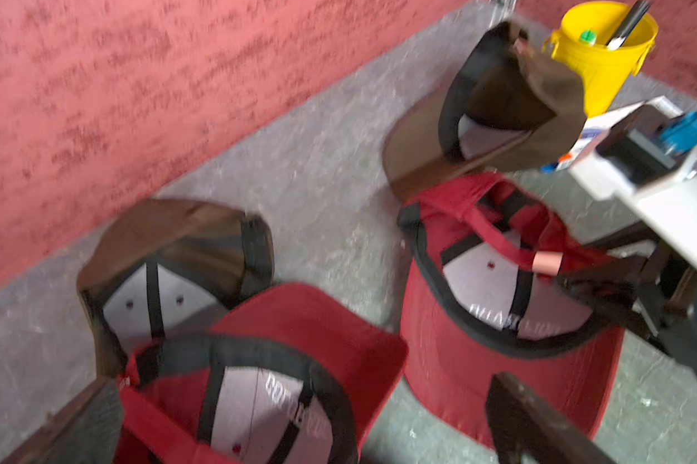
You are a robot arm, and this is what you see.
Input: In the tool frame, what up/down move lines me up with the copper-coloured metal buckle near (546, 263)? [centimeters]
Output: 12.0 centimeters down
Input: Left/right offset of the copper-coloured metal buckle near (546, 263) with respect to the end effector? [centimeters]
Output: 21.2 centimeters right
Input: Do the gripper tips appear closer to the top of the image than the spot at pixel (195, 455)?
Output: yes
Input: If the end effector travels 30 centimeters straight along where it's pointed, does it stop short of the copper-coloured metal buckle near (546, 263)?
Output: no
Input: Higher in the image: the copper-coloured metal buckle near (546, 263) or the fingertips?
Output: the copper-coloured metal buckle near (546, 263)
